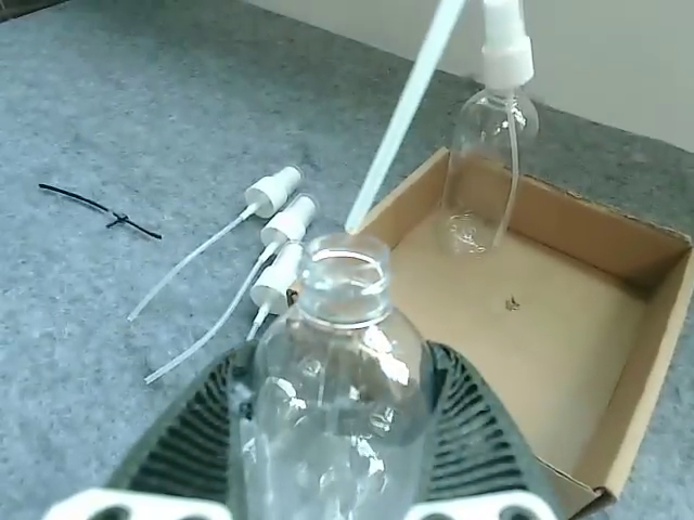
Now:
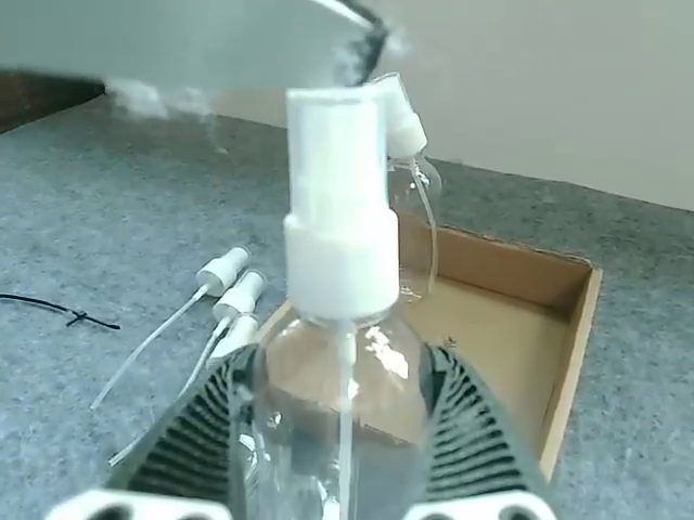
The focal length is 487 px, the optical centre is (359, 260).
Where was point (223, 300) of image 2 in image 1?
[273, 224]
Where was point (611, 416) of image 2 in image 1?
[682, 412]
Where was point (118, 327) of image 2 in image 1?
[160, 236]
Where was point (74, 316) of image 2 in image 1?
[114, 218]
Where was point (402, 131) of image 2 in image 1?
[508, 55]
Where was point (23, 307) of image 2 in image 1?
[62, 200]
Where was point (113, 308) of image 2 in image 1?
[154, 214]
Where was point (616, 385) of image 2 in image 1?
[691, 378]
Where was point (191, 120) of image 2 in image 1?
[247, 16]
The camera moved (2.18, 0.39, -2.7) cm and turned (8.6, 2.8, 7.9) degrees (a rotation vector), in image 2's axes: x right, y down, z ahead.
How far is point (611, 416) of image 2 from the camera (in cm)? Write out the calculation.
Match in image 1: (682, 412)
Lens distortion: small
Without the rotation = (682, 412) rotated by (-8.6, -2.8, -7.9) degrees = (688, 443)
Parallax in x = 688 - 611 = 77 px
Pixels from centre = 688 - 359 = 329 px
Depth = (focal length × move right - pixels from centre × move ahead) / parallax = (487 × 2.18 - 329 × (-2.7)) / 77 = (1061.66 - (-888.3)) / 77 = 1949.96 / 77 = 25.3 cm
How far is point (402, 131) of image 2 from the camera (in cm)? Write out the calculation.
Match in image 1: (508, 55)
Lens distortion: small
Without the rotation = (508, 55) rotated by (-8.6, -2.8, -7.9) degrees = (453, 123)
Parallax in x = 453 - 402 = 51 px
Pixels from centre = 453 - 359 = 94 px
Depth = (focal length × move right - pixels from centre × move ahead) / parallax = (487 × 2.18 - 94 × (-2.7)) / 51 = (1061.66 - (-253.8)) / 51 = 1315.46 / 51 = 25.8 cm
